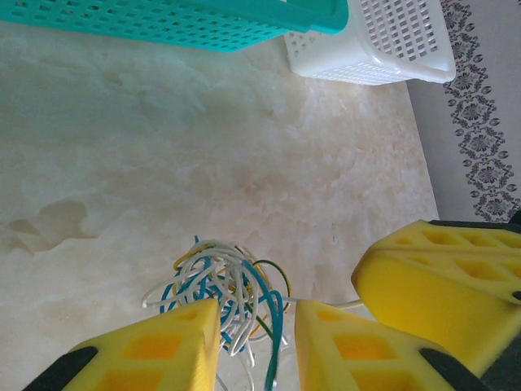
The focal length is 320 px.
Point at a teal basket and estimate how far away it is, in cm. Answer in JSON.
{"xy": [210, 24], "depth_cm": 22.0}
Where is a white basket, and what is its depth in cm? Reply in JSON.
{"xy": [393, 41], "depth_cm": 46.1}
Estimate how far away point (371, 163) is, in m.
0.446
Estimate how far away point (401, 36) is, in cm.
45.5
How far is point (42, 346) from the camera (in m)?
0.173
